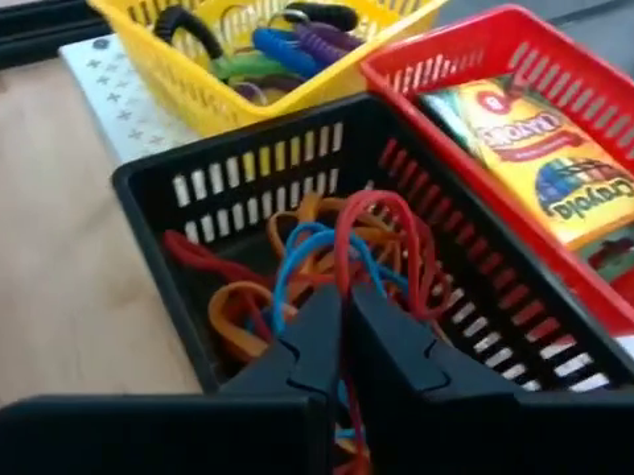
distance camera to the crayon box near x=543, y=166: 8 inches
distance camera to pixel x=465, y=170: 6 inches
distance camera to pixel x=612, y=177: 8 inches
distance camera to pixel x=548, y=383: 6 inches
